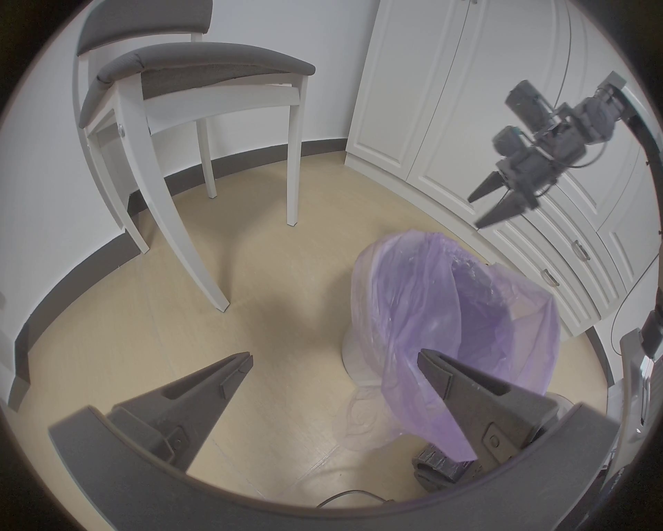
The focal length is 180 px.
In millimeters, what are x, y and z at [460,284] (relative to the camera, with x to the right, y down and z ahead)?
(217, 30, 258)

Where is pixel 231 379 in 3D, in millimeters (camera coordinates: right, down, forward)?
(-48, 54, 70)

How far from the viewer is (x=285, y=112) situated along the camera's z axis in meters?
0.705

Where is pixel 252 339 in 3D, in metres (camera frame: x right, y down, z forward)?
(-0.163, 0.153, 0.339)

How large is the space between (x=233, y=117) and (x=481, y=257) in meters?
1.265

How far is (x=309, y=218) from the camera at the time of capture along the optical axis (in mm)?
608

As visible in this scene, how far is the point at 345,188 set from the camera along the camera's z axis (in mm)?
794

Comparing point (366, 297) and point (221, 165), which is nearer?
point (366, 297)

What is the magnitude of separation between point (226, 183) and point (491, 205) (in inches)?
44.10

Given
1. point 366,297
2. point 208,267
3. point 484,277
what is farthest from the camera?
point 208,267

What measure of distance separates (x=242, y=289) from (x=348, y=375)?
309 millimetres

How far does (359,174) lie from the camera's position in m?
0.930

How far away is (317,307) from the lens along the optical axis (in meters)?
0.412

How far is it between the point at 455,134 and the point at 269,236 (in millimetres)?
792

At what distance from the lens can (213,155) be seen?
0.619 m

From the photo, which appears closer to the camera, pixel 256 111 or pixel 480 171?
pixel 480 171

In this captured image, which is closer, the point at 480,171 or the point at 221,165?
the point at 480,171

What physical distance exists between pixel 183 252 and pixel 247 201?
1.572 feet

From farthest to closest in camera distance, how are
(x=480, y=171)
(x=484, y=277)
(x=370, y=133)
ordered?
(x=370, y=133) → (x=480, y=171) → (x=484, y=277)

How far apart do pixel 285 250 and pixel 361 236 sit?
0.842 feet

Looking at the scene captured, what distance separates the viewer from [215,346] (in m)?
0.313

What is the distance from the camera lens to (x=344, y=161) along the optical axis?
1021 millimetres

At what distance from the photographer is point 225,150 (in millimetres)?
645
